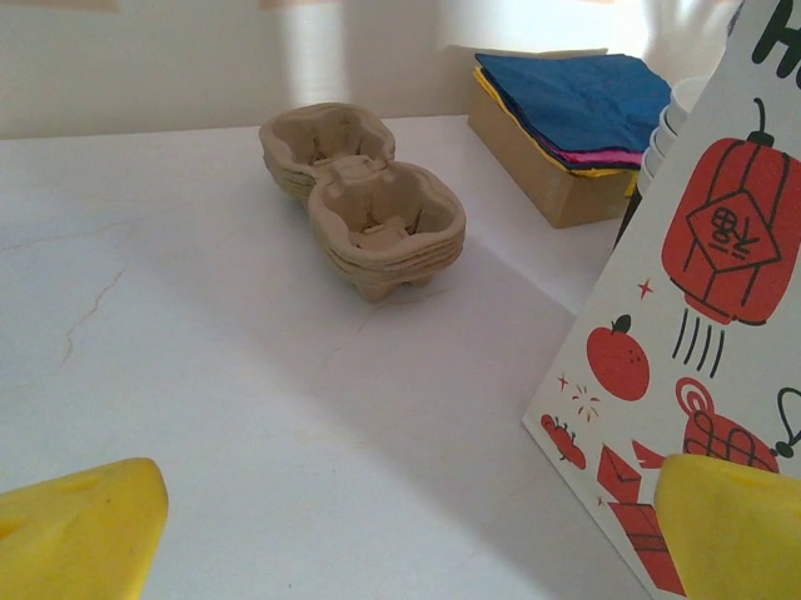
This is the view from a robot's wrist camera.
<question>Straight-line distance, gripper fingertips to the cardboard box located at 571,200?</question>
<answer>39.7 cm.</answer>
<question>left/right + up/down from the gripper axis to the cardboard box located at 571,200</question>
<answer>14.8 cm to the right / 3.9 cm down.</answer>
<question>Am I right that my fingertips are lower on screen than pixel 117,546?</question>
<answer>No.</answer>
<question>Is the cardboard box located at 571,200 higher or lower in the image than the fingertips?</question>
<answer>Higher.</answer>
